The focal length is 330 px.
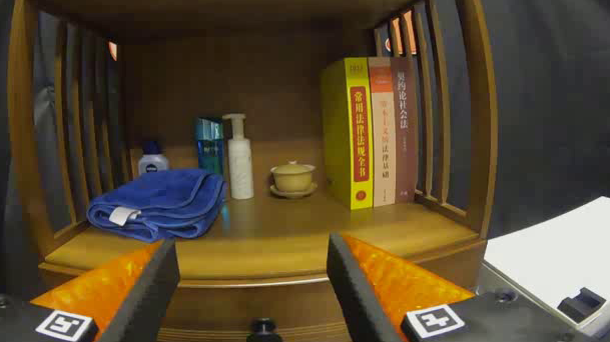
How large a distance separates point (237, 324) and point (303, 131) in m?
0.457

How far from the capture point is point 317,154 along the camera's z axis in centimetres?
68.9

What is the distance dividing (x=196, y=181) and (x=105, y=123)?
0.225 m

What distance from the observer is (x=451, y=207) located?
0.467 m

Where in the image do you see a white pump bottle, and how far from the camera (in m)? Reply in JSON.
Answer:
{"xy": [239, 156], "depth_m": 0.623}

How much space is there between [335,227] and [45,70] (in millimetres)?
967

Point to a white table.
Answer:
(573, 256)

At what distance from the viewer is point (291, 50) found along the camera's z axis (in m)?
0.653

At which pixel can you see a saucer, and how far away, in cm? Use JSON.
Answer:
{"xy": [292, 194], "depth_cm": 61.4}

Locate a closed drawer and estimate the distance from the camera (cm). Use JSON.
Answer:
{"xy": [226, 311], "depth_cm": 34.4}

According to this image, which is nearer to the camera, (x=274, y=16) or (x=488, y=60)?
(x=488, y=60)

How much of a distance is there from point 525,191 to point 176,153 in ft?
3.635

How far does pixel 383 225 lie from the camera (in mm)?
473

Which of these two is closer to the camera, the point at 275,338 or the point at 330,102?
the point at 275,338

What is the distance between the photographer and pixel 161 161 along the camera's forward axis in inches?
23.78

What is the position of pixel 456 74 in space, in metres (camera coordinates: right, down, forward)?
(0.453, -0.297, 0.851)

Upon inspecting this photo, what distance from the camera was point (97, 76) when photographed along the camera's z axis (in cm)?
50.6

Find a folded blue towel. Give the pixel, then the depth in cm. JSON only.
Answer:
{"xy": [160, 203], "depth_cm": 43.5}

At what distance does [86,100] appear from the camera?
462mm

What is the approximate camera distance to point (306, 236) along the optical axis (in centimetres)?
45.3

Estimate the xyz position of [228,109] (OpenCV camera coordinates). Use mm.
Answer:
(-156, -144, 653)

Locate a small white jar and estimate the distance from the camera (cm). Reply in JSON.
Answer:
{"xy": [150, 161], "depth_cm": 59.7}

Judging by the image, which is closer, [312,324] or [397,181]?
[312,324]
